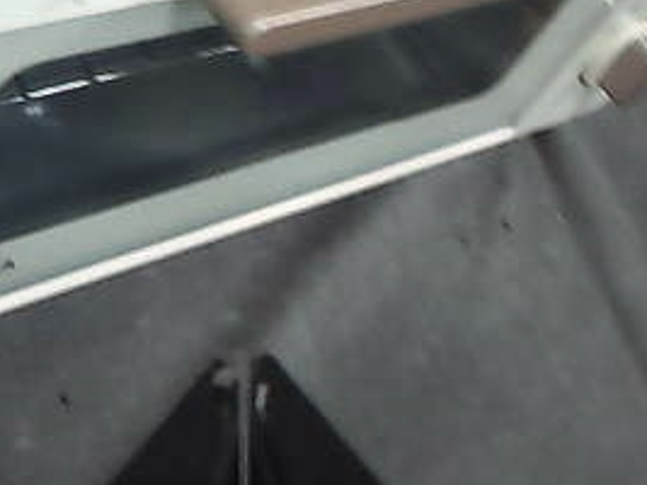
Prompt: Need the farther of the surface at (61, 238) and the surface at (272, 345) from the camera.
Response: surface at (272, 345)

Prompt: What is the true 3D distance from the surface at (413, 476) to the surface at (61, 238), in mm?
Response: 161

Prompt: Estimate the camera's range to the surface at (490, 219). Give it in mm.
Response: 503

Prompt: what is distance of the surface at (73, 15) to the camera
Give it in mm.
Response: 237

Prompt: Tell me: the surface at (413, 476) or the surface at (512, 139), which is nearer the camera?
Response: surface at (413, 476)

